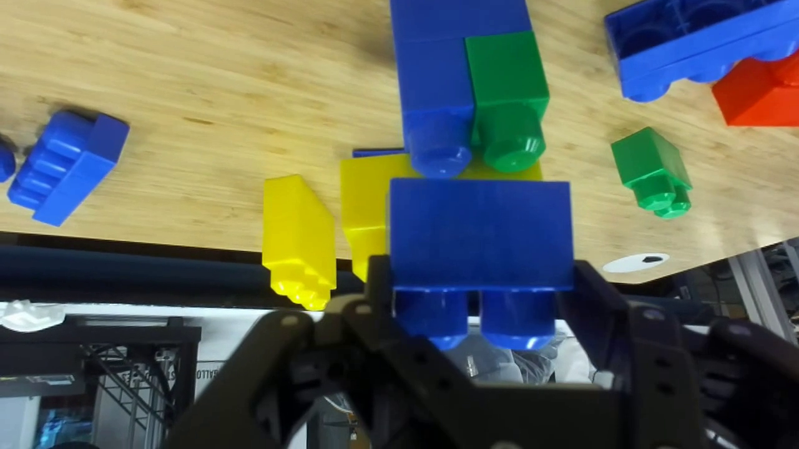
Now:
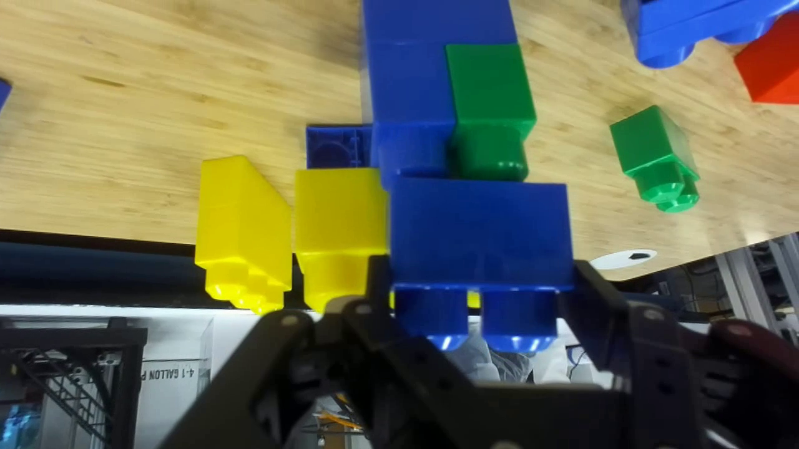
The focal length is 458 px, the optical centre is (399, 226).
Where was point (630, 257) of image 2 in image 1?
[644, 260]
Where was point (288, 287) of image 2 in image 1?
[334, 286]
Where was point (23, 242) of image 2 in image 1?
[100, 250]
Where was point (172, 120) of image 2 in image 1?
[245, 148]
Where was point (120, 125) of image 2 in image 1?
[204, 153]
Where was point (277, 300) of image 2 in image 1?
[325, 297]
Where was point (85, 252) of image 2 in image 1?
[151, 258]
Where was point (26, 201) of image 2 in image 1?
[116, 215]
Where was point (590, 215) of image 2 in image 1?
[600, 221]
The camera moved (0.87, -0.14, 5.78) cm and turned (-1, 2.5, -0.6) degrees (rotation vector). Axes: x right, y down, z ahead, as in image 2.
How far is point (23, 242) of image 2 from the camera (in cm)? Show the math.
Match in image 1: (100, 250)
Lens distortion: small
With the camera's turn undone = (100, 250) rotated by (1, -2.5, 0.6) degrees = (71, 239)
Disparity in x = 71 - 23 = 48 px
Pixels from centre = 71 - 399 = -328 px
Depth = (focal length * move right - pixels from centre * move ahead) / disparity = (458 * 0.87 - (-328) * 5.78) / 48 = (398.46 - (-1895.84)) / 48 = 2294.3 / 48 = 47.8 cm
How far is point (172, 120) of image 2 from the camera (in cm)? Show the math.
Match in image 1: (245, 148)
Lens distortion: small
With the camera's turn undone = (245, 148) rotated by (1, -2.5, 0.6) degrees = (223, 137)
Disparity in x = 223 - 172 = 51 px
Pixels from centre = 223 - 399 = -176 px
Depth = (focal length * move right - pixels from centre * move ahead) / disparity = (458 * 0.87 - (-176) * 5.78) / 51 = (398.46 - (-1017.28)) / 51 = 1415.74 / 51 = 27.8 cm
